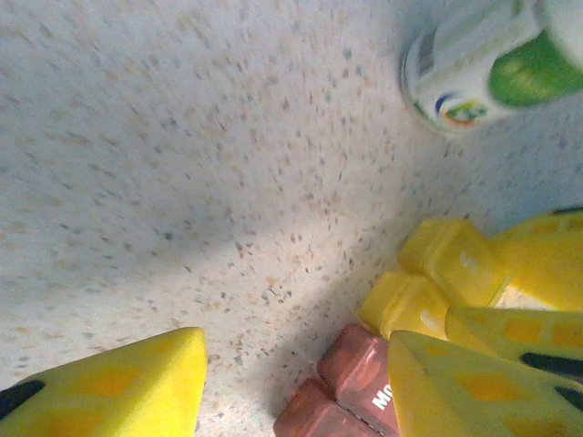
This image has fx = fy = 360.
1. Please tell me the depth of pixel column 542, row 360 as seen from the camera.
9.9 centimeters
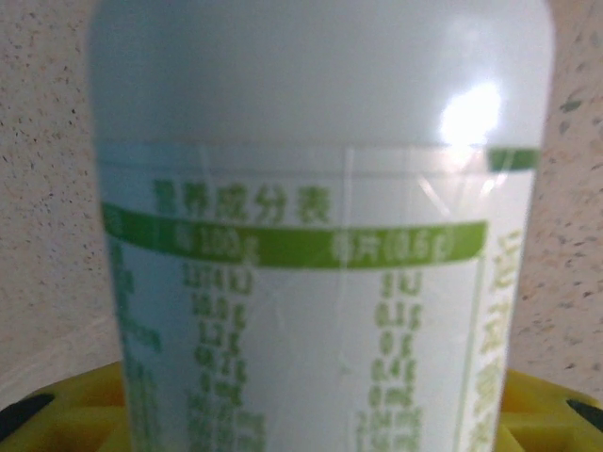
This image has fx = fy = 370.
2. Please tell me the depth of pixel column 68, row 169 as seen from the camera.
20.8 centimeters
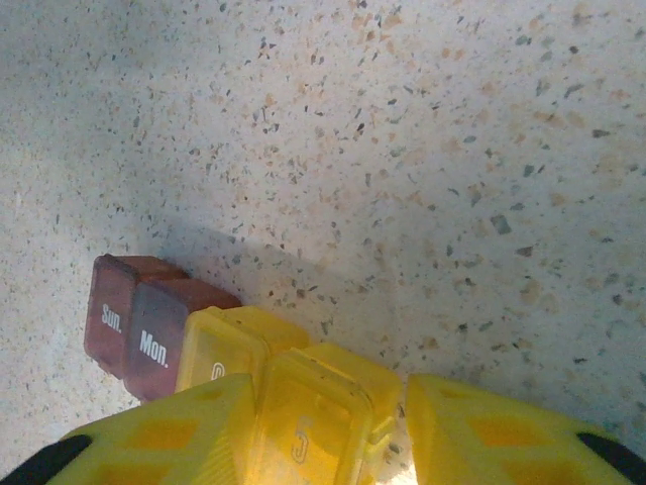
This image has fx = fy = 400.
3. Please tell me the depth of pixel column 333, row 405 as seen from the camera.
8.5 centimeters
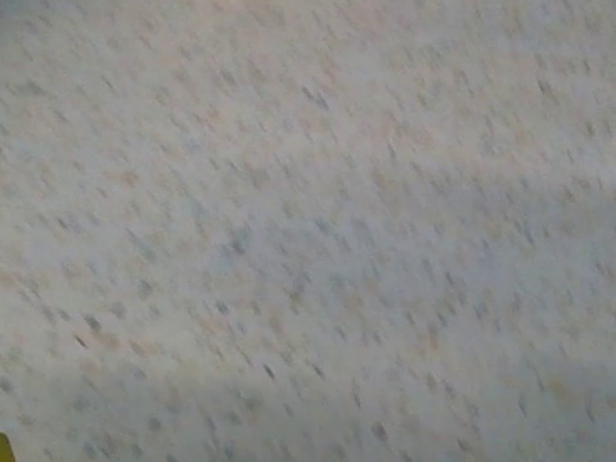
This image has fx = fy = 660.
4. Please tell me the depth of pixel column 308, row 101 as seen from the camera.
23.0 centimeters
